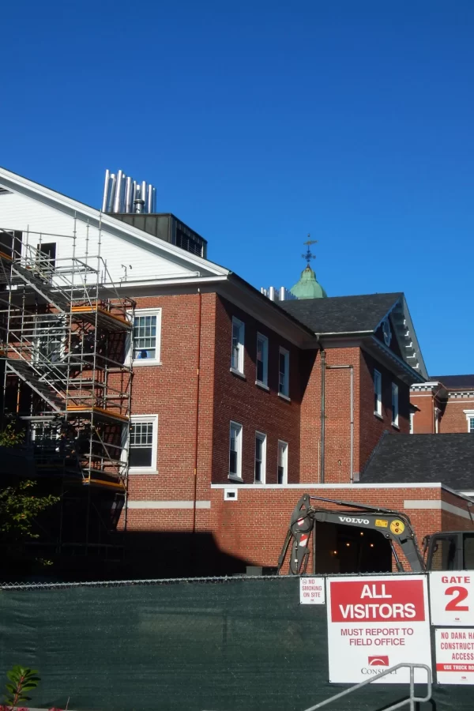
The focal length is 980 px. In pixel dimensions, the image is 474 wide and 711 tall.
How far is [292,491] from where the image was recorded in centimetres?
2997

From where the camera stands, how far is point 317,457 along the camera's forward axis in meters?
37.0

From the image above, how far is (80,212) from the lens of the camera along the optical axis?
32781mm

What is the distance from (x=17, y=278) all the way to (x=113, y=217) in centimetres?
398

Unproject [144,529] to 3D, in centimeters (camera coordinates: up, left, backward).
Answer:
(-543, 289, -3045)

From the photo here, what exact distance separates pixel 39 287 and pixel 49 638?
18994mm

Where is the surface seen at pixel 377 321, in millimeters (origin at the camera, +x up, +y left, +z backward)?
(1321, -5391, -37562)

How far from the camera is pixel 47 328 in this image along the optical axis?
31.6 meters

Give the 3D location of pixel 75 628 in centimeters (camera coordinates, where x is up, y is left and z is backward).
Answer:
(-387, 229, -1387)

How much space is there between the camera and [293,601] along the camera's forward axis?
12.9 meters

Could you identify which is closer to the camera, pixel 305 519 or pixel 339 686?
pixel 339 686

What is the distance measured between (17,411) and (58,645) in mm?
18332

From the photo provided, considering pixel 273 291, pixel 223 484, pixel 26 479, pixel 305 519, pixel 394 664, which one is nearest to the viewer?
pixel 394 664

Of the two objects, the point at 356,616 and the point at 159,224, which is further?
the point at 159,224

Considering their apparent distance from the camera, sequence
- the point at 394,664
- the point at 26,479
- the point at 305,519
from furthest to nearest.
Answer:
the point at 26,479 → the point at 305,519 → the point at 394,664

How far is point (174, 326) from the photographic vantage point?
1243 inches

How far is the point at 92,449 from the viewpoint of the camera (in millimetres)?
30672

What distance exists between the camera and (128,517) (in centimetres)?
3075

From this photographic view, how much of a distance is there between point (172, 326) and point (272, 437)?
6.09 metres

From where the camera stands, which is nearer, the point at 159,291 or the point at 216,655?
the point at 216,655

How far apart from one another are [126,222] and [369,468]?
1280cm

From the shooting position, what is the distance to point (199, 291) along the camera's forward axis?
31.3 meters

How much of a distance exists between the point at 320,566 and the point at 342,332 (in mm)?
9928
